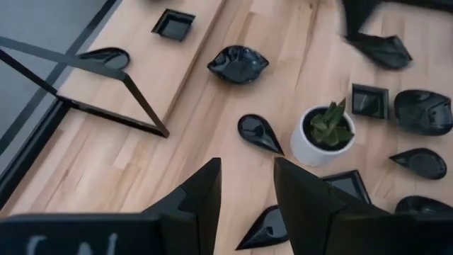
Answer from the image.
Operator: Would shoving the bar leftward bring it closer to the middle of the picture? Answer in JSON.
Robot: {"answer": "no"}
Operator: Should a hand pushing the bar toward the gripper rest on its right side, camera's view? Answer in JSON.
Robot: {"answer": "no"}
